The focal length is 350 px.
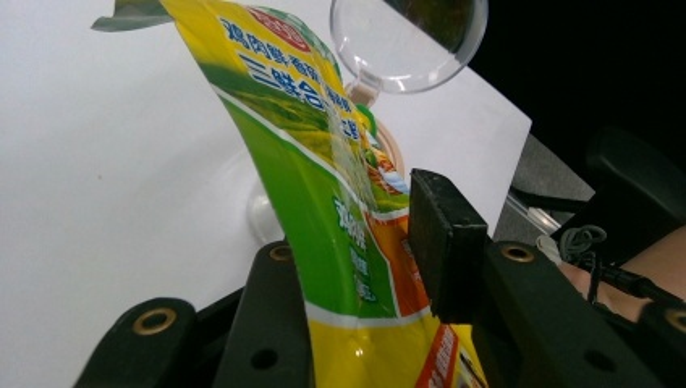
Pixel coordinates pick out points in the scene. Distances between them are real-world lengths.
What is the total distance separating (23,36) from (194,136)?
0.446 feet

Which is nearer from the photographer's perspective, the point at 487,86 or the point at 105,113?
the point at 105,113

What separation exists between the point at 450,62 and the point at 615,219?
311 millimetres

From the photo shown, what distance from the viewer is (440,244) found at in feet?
0.256

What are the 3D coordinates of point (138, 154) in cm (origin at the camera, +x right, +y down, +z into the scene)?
(-14.5, -2.8, 24.6)

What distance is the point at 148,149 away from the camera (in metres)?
0.250

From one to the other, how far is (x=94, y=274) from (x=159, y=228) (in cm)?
4.3

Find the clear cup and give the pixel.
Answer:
(405,41)

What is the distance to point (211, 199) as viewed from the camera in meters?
0.253

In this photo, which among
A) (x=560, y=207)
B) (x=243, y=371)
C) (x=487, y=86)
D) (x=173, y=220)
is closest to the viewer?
(x=243, y=371)

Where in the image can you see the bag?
[324, 201]

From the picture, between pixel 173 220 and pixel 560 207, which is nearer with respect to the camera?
pixel 173 220

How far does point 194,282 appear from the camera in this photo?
227 millimetres

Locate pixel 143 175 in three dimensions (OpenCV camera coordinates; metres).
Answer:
(-0.138, -0.013, 0.242)

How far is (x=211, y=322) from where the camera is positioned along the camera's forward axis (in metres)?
0.069

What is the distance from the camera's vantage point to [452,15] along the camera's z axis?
0.181m

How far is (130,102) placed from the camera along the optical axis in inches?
10.23

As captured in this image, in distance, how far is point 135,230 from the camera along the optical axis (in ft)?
0.740

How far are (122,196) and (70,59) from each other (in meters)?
0.118
